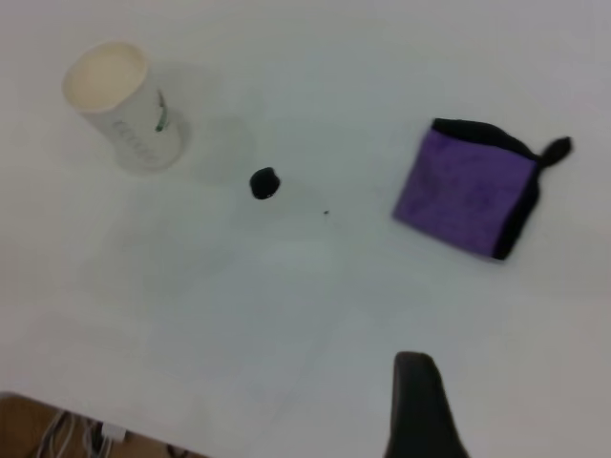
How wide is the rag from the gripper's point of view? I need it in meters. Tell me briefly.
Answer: It's about 0.119 m across.
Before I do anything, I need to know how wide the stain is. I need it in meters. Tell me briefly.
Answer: 0.031 m or so.
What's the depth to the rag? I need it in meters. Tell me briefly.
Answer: I'd estimate 0.540 m.
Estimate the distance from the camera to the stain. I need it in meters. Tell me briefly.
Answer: Maybe 0.595 m.
